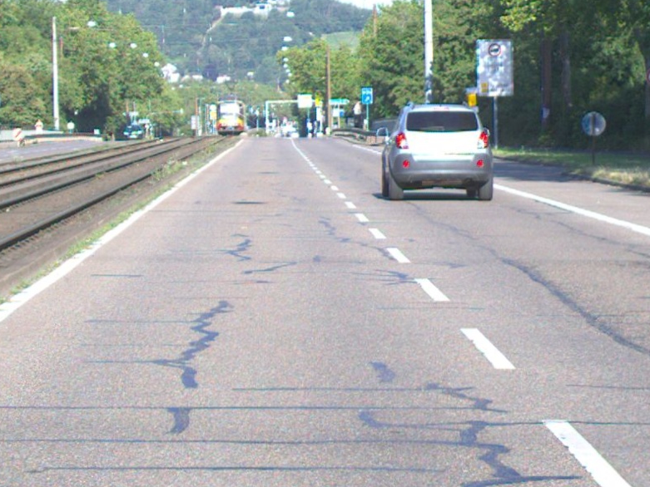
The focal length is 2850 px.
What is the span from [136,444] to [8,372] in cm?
355

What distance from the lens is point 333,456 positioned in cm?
1273

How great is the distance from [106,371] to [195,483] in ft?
16.8

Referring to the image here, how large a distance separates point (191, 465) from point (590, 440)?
2.10 metres

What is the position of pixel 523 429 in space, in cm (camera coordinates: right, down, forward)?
(96, 90, 1388)

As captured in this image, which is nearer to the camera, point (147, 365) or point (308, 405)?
point (308, 405)

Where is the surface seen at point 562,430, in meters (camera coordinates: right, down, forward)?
(1.14, 0.89, 13.72)

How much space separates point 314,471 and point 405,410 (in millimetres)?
2595

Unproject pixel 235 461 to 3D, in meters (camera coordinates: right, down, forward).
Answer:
(-0.39, 0.95, 12.49)

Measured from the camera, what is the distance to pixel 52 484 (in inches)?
460

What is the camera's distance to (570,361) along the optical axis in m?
17.6

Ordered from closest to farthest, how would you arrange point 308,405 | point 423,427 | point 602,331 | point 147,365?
point 423,427, point 308,405, point 147,365, point 602,331

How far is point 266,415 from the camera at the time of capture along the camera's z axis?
14527mm

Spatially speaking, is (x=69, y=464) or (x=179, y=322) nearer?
(x=69, y=464)

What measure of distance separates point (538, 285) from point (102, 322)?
20.0ft

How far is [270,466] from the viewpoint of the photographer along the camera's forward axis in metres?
12.3

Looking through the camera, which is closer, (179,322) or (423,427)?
(423,427)

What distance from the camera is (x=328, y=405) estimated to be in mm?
14991

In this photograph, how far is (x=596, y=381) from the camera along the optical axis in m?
16.3

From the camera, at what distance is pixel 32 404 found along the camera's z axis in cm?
1500

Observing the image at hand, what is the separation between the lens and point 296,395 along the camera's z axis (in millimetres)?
15474

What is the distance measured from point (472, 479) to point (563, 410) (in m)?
2.78

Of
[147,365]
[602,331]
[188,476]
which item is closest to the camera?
[188,476]
